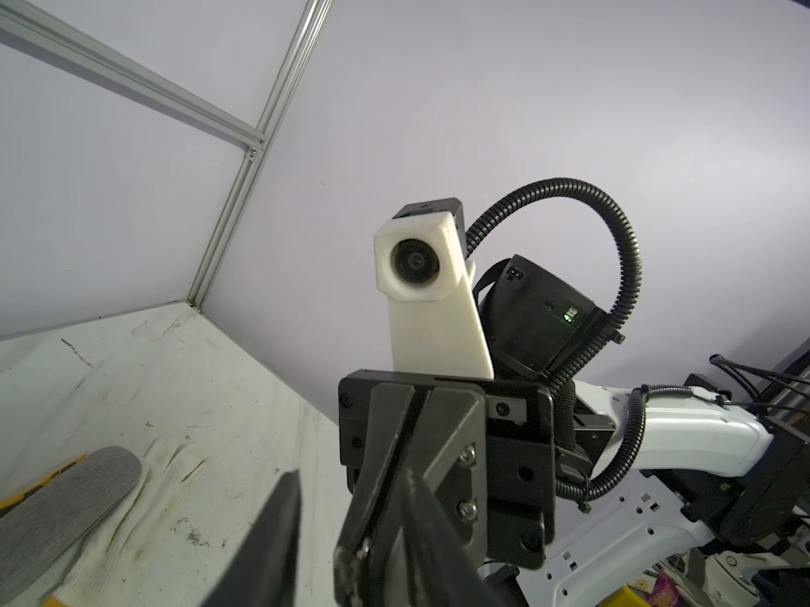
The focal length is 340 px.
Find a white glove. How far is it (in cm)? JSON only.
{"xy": [119, 549], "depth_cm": 34.8}
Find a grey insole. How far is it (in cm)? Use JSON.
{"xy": [14, 551], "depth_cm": 29.2}
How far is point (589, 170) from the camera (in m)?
0.581
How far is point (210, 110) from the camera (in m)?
0.563
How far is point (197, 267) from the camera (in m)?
0.808
